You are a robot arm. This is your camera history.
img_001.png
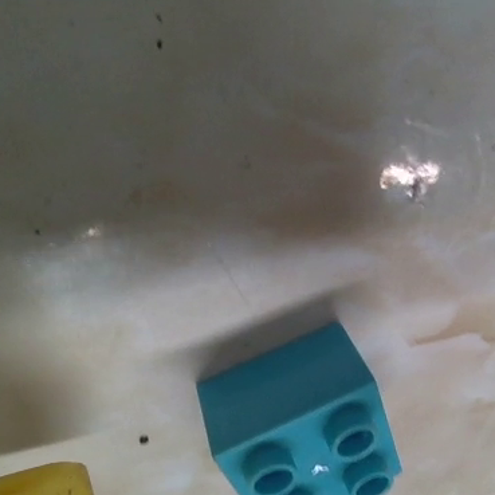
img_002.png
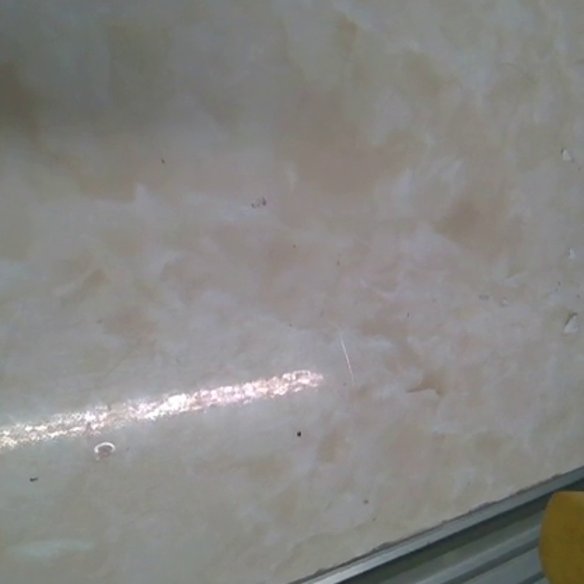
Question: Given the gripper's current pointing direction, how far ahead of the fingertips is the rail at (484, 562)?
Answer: Only counting the approach direction, the rail at (484, 562) is forward of the fingertip plane by 16.6 cm.

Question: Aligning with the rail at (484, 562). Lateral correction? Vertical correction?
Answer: To line the gripper up with the rail at (484, 562), it should move 13.3 cm to the right and 21.1 cm down.

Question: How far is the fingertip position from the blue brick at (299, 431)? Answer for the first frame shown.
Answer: The blue brick at (299, 431) sits 1.2 cm from the gripper's fingertips.

